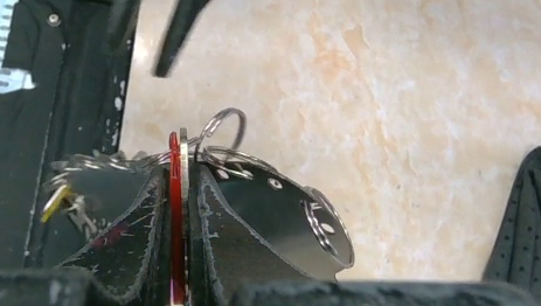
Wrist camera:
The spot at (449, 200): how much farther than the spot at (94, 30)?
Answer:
120 mm
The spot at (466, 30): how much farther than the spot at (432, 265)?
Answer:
95 mm
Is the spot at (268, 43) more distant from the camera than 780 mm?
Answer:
nope
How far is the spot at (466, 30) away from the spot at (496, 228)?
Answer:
236 mm
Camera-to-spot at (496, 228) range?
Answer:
591 mm
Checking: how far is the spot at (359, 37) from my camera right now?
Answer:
579 mm
